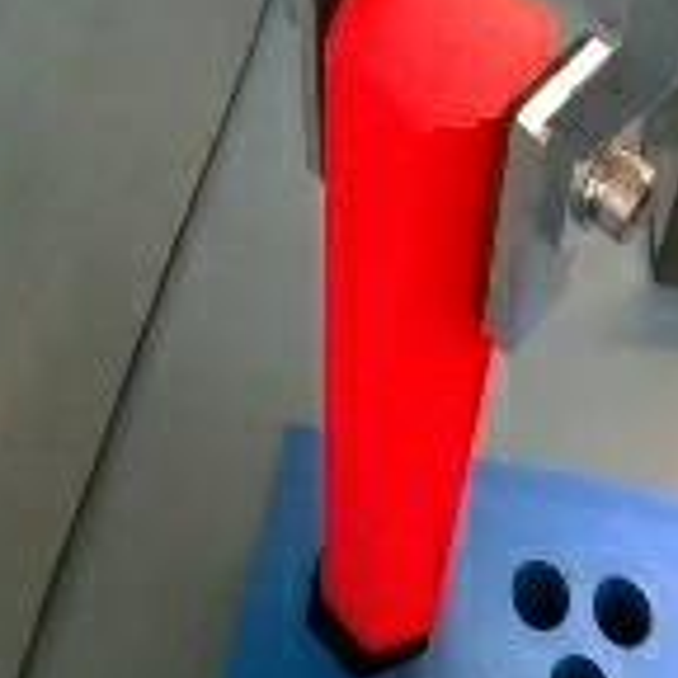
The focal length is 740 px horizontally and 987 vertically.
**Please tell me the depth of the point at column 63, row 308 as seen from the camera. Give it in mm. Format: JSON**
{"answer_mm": 338}

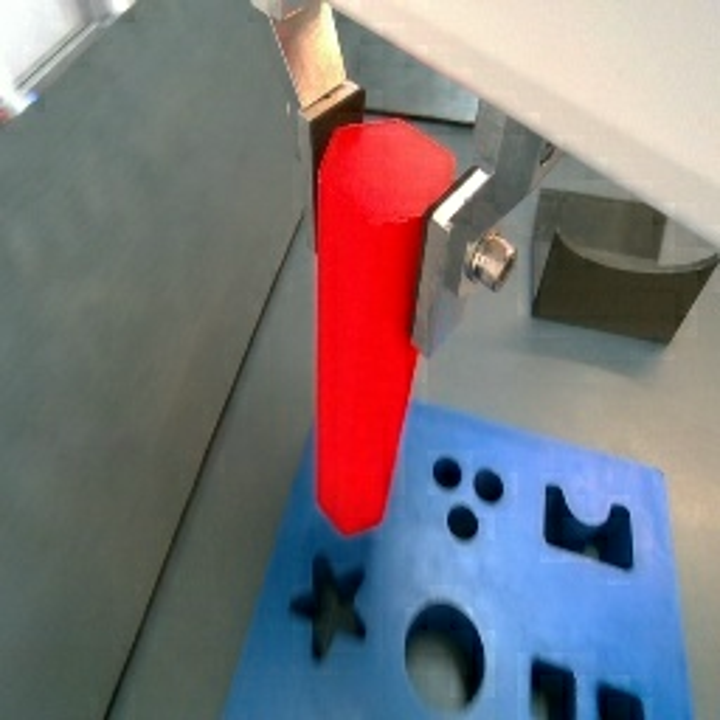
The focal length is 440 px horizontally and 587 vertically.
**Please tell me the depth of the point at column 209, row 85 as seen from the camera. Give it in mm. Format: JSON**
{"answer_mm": 423}

